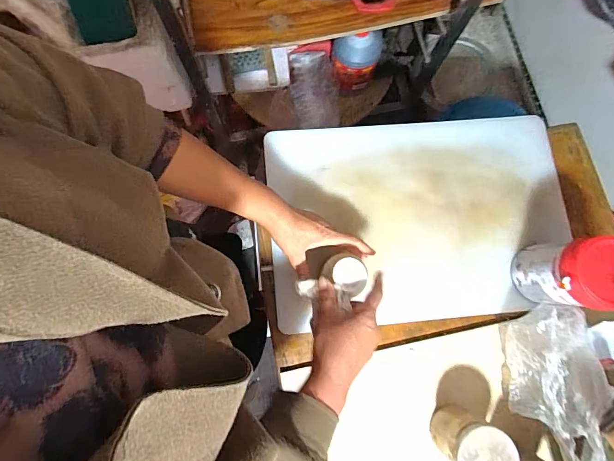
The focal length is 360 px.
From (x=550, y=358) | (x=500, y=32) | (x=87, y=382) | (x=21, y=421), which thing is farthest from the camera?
(x=500, y=32)

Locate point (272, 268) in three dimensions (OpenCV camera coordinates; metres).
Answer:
(-0.059, 0.064, 0.627)

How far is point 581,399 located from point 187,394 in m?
0.556

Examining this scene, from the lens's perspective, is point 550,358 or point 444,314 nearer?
point 550,358

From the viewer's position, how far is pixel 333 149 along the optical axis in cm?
65.4

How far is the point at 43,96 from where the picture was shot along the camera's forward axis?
0.252 m

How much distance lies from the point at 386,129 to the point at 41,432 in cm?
62.6

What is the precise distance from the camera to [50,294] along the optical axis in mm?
171

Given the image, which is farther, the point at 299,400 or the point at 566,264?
the point at 566,264

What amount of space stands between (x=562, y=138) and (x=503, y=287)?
31.4 centimetres

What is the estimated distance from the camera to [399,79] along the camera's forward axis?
1.108 meters

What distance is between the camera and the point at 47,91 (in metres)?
0.257

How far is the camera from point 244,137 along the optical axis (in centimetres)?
113.4

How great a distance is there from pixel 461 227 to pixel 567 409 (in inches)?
11.68

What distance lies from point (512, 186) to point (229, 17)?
719 mm

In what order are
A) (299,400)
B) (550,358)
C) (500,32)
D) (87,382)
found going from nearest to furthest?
(87,382), (299,400), (550,358), (500,32)

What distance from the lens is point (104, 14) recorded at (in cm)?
70.2

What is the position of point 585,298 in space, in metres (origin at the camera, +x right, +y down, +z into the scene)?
(0.383, 0.092, 0.522)

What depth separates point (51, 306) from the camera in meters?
0.172

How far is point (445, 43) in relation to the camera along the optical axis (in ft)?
2.984

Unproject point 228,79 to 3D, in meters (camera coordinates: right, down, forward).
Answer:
(-0.195, -0.374, 0.873)

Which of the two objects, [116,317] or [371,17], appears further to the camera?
[371,17]

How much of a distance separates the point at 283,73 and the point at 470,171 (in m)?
0.519
